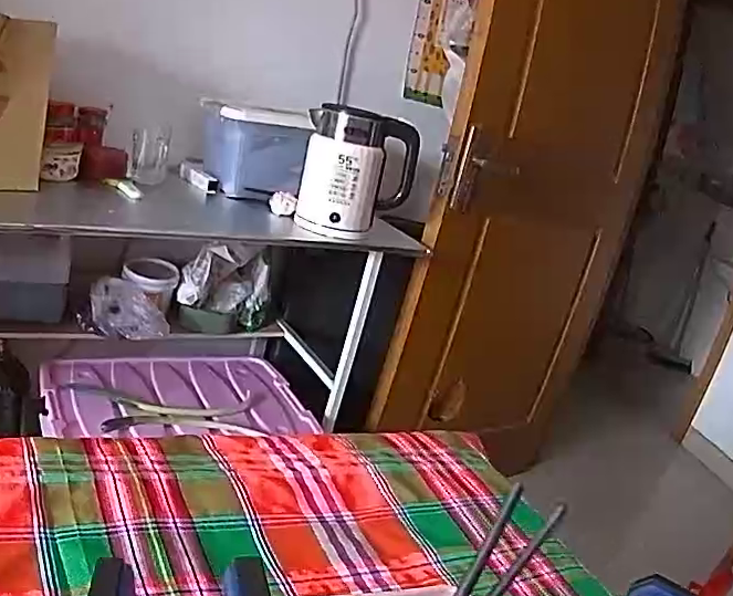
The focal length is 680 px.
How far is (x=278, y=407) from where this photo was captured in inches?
55.08

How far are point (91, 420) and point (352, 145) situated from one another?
0.699m

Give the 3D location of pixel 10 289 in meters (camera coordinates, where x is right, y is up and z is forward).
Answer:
(-0.723, 0.034, 1.263)

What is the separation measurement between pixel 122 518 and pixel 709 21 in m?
3.608

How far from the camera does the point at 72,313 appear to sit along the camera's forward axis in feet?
4.516

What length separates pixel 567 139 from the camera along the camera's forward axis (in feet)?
5.092

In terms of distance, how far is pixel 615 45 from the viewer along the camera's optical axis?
154.5 centimetres

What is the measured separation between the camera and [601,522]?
2.034 metres

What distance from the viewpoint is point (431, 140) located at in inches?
71.04

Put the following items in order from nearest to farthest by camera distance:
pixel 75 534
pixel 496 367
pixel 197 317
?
pixel 75 534 → pixel 197 317 → pixel 496 367

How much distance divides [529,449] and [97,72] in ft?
5.348

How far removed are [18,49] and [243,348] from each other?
2.908ft

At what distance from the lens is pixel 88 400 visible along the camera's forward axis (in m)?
1.227

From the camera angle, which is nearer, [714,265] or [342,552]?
[342,552]

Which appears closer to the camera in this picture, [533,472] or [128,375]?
[128,375]

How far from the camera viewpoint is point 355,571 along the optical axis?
18.74 inches

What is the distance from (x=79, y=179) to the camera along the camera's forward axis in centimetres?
126.0

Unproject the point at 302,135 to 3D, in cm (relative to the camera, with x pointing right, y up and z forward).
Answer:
(-12.0, 33.5, 137.4)

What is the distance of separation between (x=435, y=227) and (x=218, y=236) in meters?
0.489

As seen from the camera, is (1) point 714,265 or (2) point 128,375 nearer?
(2) point 128,375

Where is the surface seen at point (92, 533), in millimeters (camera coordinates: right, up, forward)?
(-186, -162, 421)

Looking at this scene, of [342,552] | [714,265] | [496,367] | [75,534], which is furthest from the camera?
[714,265]

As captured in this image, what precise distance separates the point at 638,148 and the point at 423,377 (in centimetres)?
91.5
